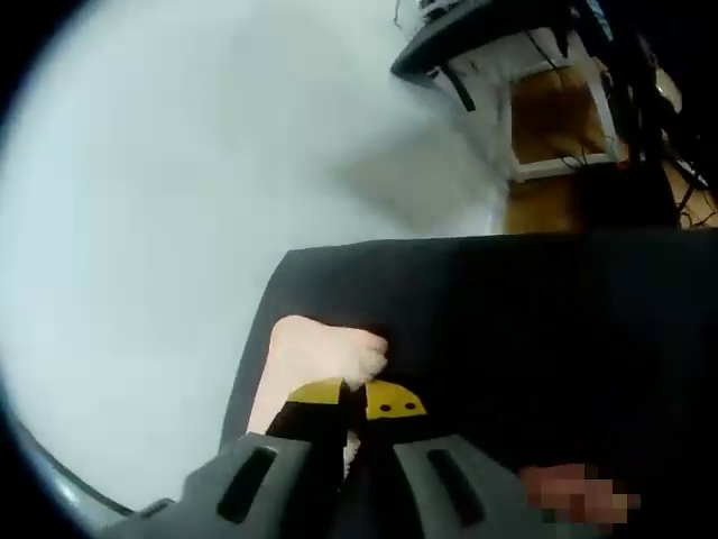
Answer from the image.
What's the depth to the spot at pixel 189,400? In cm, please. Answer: That's 43.3 centimeters.
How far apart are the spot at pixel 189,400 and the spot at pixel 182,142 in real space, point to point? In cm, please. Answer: About 64.7 centimeters apart.
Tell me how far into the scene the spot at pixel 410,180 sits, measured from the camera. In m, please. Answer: 0.724 meters, roughly.
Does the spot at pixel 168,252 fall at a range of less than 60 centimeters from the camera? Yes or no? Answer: yes
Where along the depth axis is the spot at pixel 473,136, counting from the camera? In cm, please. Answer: Around 90.4 centimeters.
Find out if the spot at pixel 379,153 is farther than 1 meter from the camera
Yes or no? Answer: no
